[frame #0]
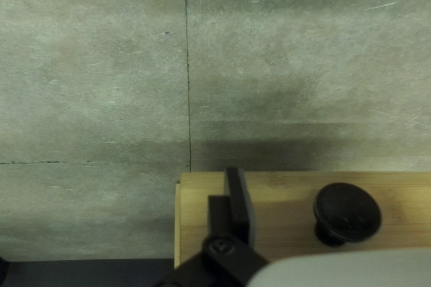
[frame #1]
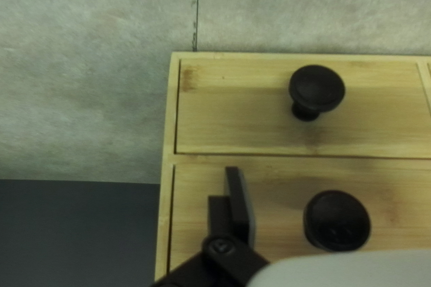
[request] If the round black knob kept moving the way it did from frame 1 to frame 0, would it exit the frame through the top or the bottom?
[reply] The bottom
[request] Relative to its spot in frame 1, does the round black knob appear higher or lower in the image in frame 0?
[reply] Lower
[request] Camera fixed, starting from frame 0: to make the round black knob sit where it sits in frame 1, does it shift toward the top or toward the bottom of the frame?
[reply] Toward the top
